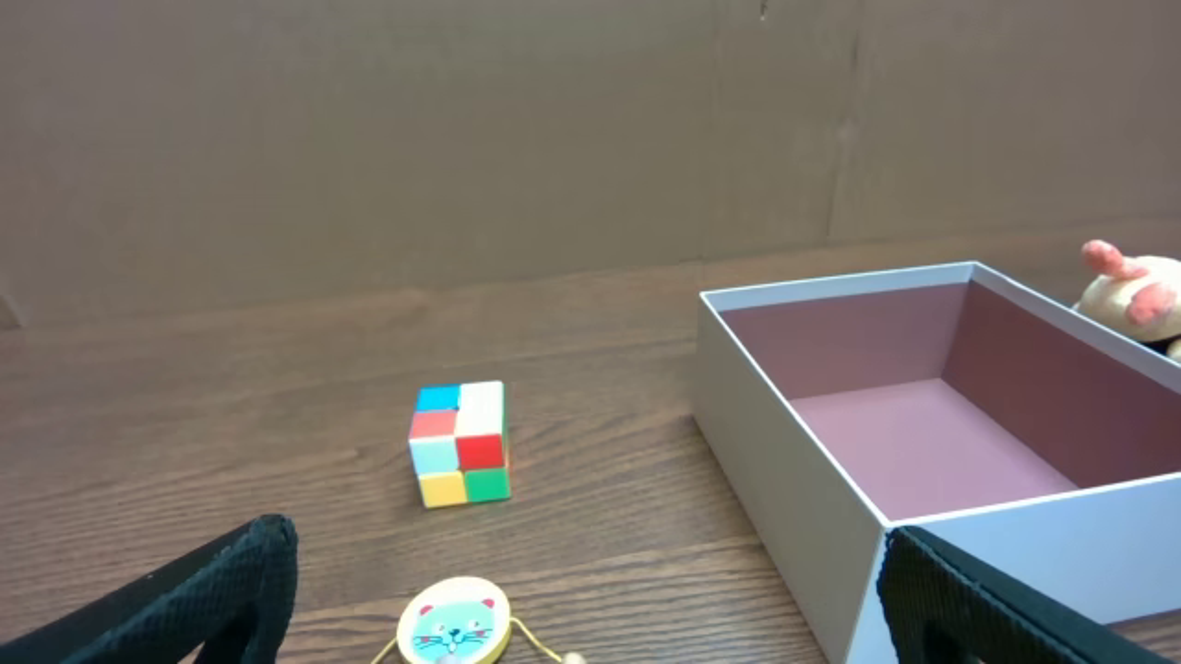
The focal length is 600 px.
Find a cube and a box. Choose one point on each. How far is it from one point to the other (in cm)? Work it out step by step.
Cube: pixel (456, 425), depth ≈ 32.2 cm
Box: pixel (916, 399), depth ≈ 41.1 cm
Difference in the image plane ≈ 29.6 cm
Depth difference = 41.1 - 32.2 = 8.9 cm
Total distance = √(difference in the image plane² + depth difference²) = √(29.6² + 8.9²) = 30.9 cm
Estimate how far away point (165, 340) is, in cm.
52.8
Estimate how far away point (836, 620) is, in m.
0.238
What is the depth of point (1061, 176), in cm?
67.1
